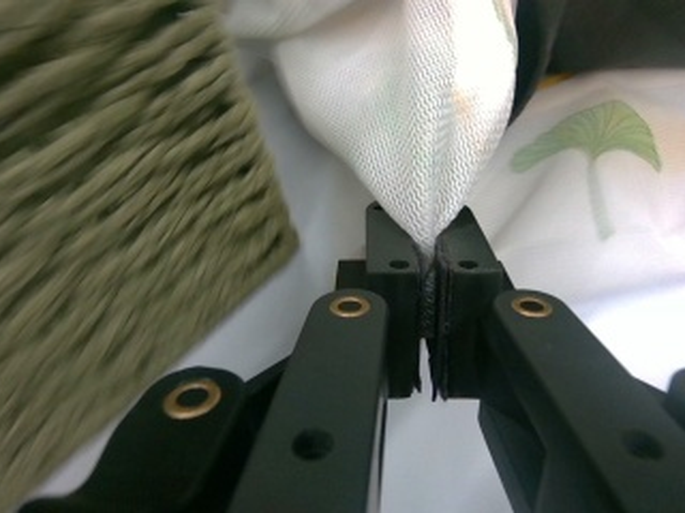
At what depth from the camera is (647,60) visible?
167 mm

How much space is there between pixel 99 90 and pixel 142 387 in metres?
0.084

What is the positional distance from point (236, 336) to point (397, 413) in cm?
5.1

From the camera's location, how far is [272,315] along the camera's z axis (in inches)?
5.55

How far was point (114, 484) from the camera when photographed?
0.166 feet

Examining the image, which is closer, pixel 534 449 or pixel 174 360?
pixel 534 449

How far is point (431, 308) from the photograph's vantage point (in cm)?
9.4

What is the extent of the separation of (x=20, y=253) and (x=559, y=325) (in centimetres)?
9.0

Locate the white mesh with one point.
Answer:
[424,118]

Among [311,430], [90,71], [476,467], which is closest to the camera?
[311,430]

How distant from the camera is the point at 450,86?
9.7 cm

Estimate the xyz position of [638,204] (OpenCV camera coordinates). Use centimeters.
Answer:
(9.8, -1.7, 14.5)

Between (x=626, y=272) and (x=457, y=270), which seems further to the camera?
(x=626, y=272)

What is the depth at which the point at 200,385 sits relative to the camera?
0.066 m

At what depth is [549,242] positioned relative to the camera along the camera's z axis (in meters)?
0.141

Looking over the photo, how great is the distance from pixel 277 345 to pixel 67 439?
0.055 metres

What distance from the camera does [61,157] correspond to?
79 mm

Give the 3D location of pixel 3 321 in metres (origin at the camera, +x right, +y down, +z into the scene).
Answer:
(-0.061, 0.012, 0.089)
